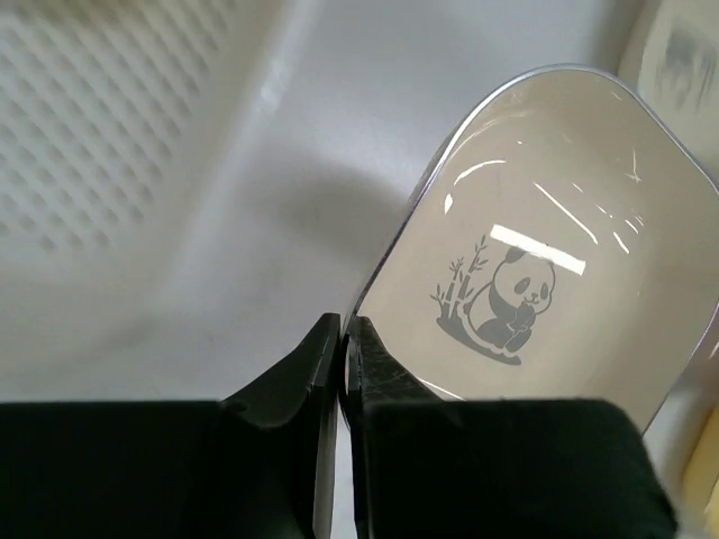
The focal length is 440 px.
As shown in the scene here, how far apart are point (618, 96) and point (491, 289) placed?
83 millimetres

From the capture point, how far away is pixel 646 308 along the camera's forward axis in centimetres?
17.7

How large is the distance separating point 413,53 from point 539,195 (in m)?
0.144

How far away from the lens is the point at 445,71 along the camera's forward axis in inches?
10.18

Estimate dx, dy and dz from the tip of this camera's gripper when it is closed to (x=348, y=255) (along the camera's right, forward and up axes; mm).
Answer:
(-2, 110, 28)

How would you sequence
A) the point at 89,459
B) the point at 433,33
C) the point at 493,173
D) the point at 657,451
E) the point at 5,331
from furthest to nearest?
the point at 657,451, the point at 433,33, the point at 5,331, the point at 493,173, the point at 89,459

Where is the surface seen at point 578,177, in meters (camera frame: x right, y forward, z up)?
(0.078, 0.157, 0.035)

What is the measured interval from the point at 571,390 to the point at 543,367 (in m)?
0.021

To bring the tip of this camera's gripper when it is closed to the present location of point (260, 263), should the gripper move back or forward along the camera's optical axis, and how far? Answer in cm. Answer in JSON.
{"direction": "forward", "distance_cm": 9.6}

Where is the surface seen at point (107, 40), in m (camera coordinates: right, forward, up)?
(-0.123, 0.209, 0.113)

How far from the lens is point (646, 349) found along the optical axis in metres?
0.181

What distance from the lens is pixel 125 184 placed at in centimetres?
22.0

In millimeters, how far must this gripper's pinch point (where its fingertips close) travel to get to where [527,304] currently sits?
66

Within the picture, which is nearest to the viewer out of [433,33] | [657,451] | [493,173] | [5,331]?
[493,173]

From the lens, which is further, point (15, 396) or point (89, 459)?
point (15, 396)

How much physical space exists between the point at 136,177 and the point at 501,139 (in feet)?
0.580

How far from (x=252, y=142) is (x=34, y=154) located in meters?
0.102

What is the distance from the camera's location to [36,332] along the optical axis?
22.1cm

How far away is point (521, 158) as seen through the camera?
15.2 cm

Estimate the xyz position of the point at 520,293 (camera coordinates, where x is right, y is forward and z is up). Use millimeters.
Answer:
(57, 157, -6)

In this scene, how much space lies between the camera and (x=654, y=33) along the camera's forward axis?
0.294 metres

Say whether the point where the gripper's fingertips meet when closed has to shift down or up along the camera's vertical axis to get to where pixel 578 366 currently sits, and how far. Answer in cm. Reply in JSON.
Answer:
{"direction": "down", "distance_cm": 2.0}

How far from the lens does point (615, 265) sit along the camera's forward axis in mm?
168

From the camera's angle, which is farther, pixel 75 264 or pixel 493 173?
pixel 75 264

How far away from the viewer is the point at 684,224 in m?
0.168

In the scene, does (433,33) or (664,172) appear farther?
(433,33)

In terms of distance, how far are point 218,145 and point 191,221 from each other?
4.3 centimetres
